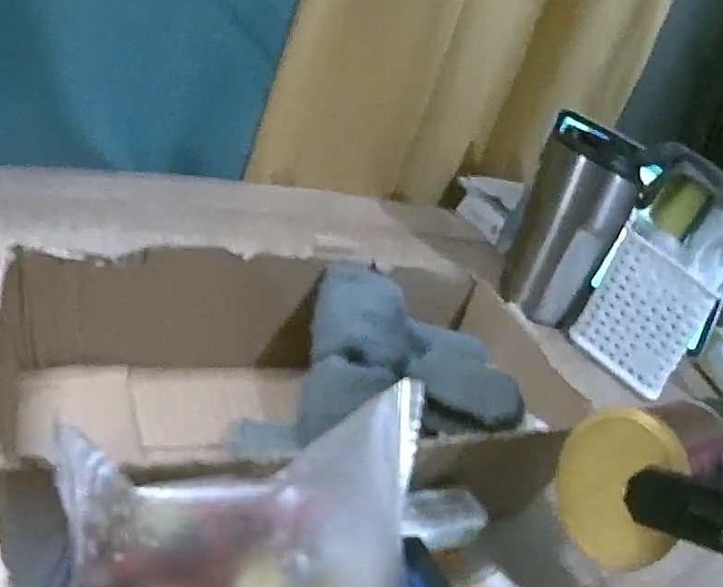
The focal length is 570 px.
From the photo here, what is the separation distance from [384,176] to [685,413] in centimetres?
44.8

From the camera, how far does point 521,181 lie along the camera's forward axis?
672mm

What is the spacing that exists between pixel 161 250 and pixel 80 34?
27.2cm

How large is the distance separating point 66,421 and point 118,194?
26.4 cm

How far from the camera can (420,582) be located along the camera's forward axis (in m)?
0.092

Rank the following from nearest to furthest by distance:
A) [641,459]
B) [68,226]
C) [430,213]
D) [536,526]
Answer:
[641,459], [536,526], [68,226], [430,213]

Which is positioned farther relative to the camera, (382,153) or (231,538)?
(382,153)

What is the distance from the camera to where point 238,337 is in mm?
278

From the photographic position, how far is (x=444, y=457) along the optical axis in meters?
0.198

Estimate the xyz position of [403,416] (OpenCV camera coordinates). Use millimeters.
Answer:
(9, 26, 121)

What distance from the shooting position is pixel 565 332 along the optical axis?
491 mm

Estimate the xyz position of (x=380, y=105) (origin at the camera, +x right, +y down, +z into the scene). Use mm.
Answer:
(24, -183, 530)

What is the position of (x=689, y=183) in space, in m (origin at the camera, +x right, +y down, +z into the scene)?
(0.278, -0.103, 0.409)

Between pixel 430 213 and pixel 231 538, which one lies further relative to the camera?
pixel 430 213

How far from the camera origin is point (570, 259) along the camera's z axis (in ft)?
1.480

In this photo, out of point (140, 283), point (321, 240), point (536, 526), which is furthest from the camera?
point (321, 240)

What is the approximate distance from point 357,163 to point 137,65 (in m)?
0.238

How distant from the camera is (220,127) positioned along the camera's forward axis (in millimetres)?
493

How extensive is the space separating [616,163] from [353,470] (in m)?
0.396

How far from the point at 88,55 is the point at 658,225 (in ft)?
1.596

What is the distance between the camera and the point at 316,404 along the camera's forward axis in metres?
0.242

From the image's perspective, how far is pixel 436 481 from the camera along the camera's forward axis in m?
0.208
